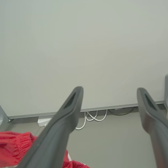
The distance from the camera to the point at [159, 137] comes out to 2.4 inches.
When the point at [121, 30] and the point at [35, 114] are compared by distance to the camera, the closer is the point at [121, 30].
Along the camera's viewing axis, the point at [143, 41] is 21.0 inches out.
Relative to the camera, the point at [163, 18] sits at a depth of 18.7 inches.
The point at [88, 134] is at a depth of 28.0 inches.
